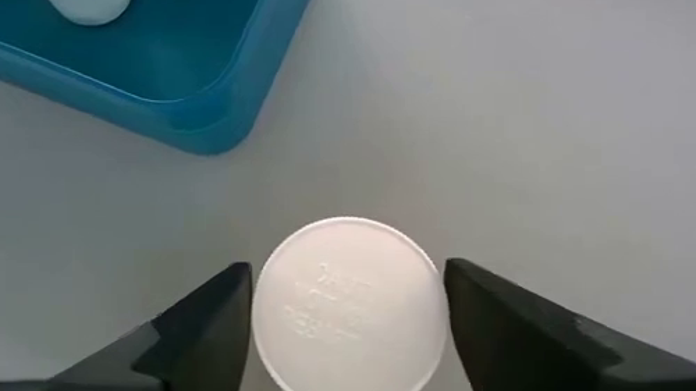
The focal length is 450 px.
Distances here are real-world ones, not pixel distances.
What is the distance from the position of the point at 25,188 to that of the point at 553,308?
0.612 feet

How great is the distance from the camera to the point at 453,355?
0.535 ft

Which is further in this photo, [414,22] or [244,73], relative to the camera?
[414,22]

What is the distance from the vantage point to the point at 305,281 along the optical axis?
0.105 meters

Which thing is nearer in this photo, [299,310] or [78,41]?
[299,310]

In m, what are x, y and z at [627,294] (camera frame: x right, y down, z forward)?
(0.101, 0.036, 0.171)

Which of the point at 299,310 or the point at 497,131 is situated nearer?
the point at 299,310

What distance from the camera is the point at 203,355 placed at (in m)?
0.068

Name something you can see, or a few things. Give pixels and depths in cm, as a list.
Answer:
- amber bottle (350, 316): 10.3 cm

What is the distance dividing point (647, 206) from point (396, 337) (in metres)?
0.132

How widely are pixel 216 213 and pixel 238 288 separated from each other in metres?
0.090

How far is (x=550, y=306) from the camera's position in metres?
0.083

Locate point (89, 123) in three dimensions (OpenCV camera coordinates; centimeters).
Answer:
(-10.5, -3.0, 17.7)

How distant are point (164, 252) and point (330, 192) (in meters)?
0.067

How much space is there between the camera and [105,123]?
178 millimetres

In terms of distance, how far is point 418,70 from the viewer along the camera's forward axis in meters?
0.190

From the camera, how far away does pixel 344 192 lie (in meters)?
0.176

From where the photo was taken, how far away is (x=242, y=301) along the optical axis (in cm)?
8.8
